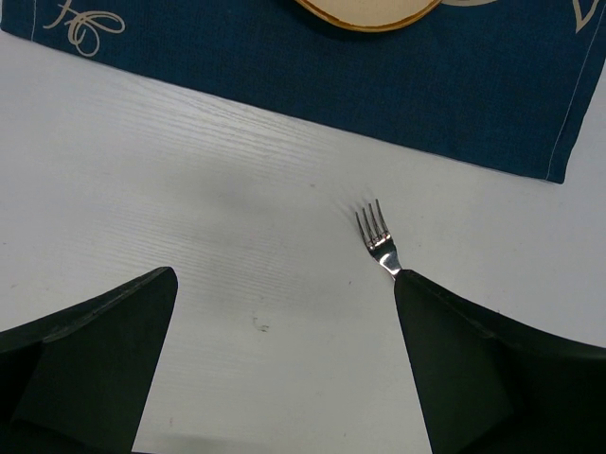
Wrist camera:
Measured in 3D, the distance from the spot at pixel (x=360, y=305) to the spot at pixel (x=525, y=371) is 27.1 cm.
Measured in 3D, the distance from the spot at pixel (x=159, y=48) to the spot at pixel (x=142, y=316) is 21.9 cm.
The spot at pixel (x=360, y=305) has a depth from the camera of 33.2 cm.
